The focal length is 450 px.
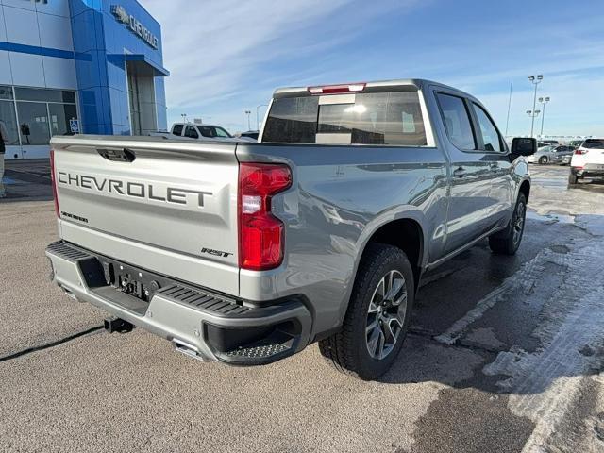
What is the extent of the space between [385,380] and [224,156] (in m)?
1.91

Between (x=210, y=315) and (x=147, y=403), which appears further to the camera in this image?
(x=147, y=403)

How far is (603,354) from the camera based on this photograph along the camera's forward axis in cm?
338

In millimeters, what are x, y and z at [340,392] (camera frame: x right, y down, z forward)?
(246, 1065, 2889)

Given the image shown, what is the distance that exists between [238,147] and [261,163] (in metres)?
0.13

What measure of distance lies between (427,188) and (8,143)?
26.1 meters

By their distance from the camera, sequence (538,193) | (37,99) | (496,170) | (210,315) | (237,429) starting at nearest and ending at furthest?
(210,315) → (237,429) → (496,170) → (538,193) → (37,99)

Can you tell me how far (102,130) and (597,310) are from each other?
26.2m

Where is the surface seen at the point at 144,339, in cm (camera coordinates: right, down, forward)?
(-123, 89, 353)

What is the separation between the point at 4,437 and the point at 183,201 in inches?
63.2

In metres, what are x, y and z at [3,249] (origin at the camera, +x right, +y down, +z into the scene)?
(-4.03, 0.31, 6.07)

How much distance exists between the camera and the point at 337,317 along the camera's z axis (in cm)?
253

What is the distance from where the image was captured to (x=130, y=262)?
267 cm

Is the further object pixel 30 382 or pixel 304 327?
pixel 30 382

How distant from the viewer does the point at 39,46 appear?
23.8 meters

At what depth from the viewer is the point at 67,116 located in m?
25.6

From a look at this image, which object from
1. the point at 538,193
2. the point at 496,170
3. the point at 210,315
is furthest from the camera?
the point at 538,193

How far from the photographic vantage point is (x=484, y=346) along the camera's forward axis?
11.5ft

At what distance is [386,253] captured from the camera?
286 cm

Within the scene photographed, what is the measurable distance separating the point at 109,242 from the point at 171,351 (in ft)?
3.37

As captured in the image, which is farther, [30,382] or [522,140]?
[522,140]

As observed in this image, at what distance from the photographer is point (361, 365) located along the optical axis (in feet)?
9.26

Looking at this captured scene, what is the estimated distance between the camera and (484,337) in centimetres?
367
